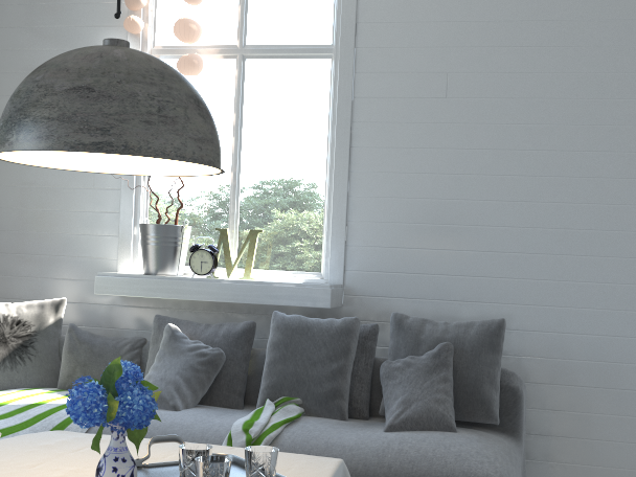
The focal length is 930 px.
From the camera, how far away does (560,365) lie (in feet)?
17.1

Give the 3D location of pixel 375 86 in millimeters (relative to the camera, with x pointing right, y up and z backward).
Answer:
(341, 905, -5562)

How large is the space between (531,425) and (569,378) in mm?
347

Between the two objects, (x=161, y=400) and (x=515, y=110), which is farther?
(x=515, y=110)

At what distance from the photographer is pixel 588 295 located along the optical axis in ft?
17.0

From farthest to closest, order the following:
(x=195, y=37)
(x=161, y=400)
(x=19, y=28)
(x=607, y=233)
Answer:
(x=19, y=28), (x=195, y=37), (x=607, y=233), (x=161, y=400)

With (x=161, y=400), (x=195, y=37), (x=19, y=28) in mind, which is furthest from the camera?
(x=19, y=28)

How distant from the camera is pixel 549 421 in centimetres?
522

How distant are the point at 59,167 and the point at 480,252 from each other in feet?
10.4

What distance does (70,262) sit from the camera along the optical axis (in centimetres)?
605

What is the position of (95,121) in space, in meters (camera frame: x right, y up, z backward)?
(-0.52, 0.27, -2.22)

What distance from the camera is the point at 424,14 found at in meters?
5.50

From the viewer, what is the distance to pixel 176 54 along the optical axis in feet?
19.6

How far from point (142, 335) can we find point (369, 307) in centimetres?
148

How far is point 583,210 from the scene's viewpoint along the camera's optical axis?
5.22 m

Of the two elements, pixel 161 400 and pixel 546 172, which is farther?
pixel 546 172

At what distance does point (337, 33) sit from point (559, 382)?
2.44 m

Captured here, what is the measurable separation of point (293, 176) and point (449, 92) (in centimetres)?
108

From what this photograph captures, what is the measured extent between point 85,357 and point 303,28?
93.4 inches

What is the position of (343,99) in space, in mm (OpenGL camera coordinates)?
(155, 829, -5597)

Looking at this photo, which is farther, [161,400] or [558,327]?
[558,327]

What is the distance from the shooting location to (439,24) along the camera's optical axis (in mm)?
5473

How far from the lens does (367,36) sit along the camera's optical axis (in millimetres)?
5583
